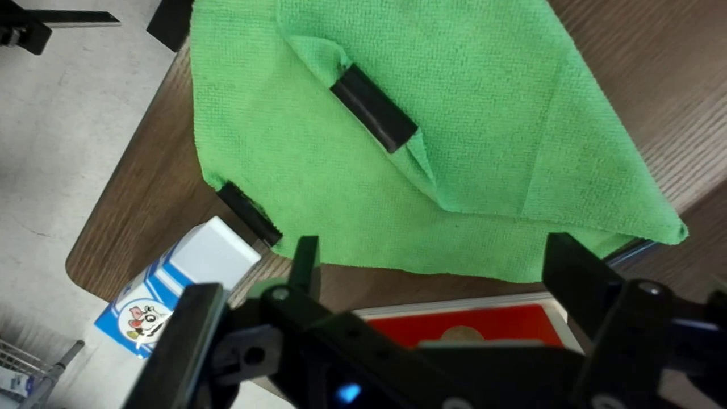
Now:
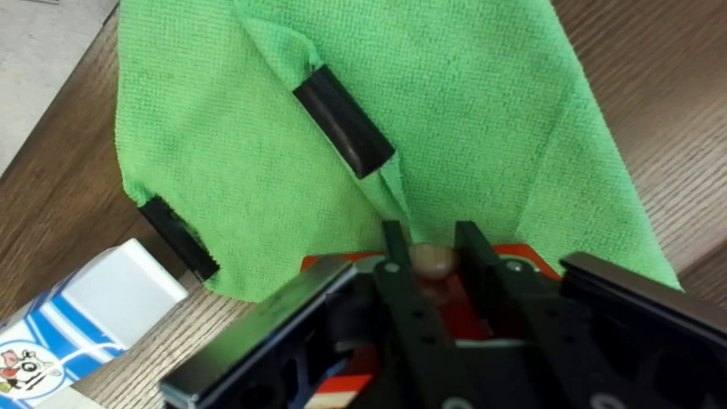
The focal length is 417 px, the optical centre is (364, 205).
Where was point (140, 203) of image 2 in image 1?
[217, 188]
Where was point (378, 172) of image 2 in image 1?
[405, 147]
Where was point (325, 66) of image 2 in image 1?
[354, 64]
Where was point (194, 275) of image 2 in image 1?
[263, 242]
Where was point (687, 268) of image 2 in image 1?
[692, 206]
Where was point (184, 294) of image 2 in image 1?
[257, 257]
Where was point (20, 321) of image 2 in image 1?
[141, 284]
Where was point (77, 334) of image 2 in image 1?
hidden
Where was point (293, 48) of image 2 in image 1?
[327, 53]
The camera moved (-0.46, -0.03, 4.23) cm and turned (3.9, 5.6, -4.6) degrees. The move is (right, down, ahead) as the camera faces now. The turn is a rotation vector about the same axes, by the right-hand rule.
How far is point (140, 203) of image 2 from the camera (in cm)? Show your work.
Match in image 1: (217, 188)
Lens distortion: small
With the camera's turn undone = (217, 188) rotated by (-3.9, -5.6, 4.6) degrees = (170, 202)
Shift in x = 170 − 140 = 30 px
Pixels from centre = 170 − 364 = -194 px
Depth = (focal length × move right − pixels from centre × move ahead) / shift = (417 × (-0.46) − (-194) × 4.23) / 30 = (-191.82 − (-820.62)) / 30 = 628.8 / 30 = 21.0 cm
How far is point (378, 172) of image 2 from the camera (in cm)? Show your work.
Match in image 1: (405, 147)
Lens distortion: small
With the camera's turn undone = (405, 147) rotated by (-3.9, -5.6, 4.6) degrees = (367, 178)
Shift in x = 367 − 378 = -11 px
Pixels from centre = 367 − 364 = 3 px
Depth = (focal length × move right − pixels from centre × move ahead) / shift = (417 × (-0.46) − 3 × 4.23) / (-11) = (-191.82 − 12.69) / (-11) = -204.51 / (-11) = 18.6 cm
